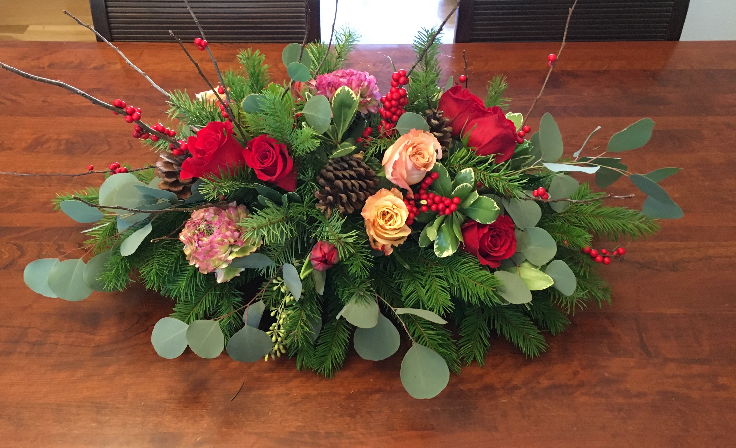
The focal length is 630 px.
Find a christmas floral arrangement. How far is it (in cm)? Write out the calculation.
Location: (352, 219)
Endpoints: (58, 204), (676, 214)
Size in pixels = √((676 - 58)² + (214 - 204)²) = 618 px
Actual size ≈ 69.0 cm
Distance = focal length · actual size / size in pixels = 630 · 69.0 / 618 = 70.3 cm
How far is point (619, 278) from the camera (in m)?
0.803
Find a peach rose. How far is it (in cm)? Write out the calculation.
Location: (411, 158)
Endpoints: (391, 181), (432, 135)
Size in pixels = √((432 - 391)² + (181 - 135)²) = 62 px
Actual size ≈ 6.5 cm
Distance = focal length · actual size / size in pixels = 630 · 6.5 / 62 = 66.0 cm
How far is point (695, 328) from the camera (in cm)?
75.2
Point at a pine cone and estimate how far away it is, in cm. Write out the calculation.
Location: (345, 185)
Endpoints: (317, 207), (369, 166)
Size in pixels = √((369 - 317)² + (207 - 166)²) = 66 px
Actual size ≈ 7.0 cm
Distance = focal length · actual size / size in pixels = 630 · 7.0 / 66 = 66.8 cm
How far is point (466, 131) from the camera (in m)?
0.714
